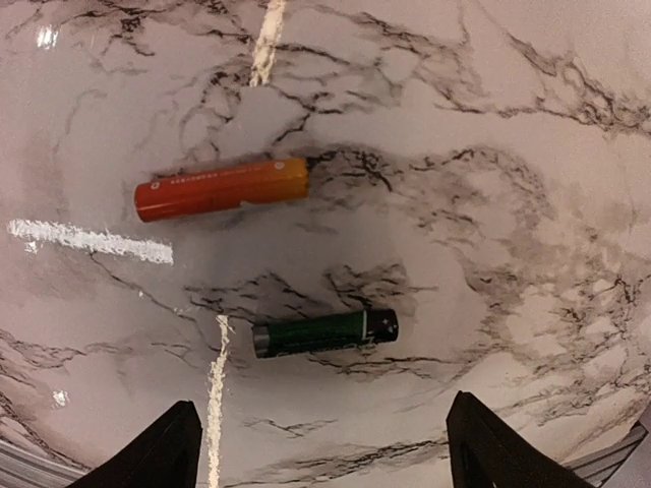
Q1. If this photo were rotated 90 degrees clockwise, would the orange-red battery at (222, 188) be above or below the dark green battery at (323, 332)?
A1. above

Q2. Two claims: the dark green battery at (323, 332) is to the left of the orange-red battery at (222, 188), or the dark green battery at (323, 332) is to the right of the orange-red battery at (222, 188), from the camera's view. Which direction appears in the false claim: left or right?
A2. left

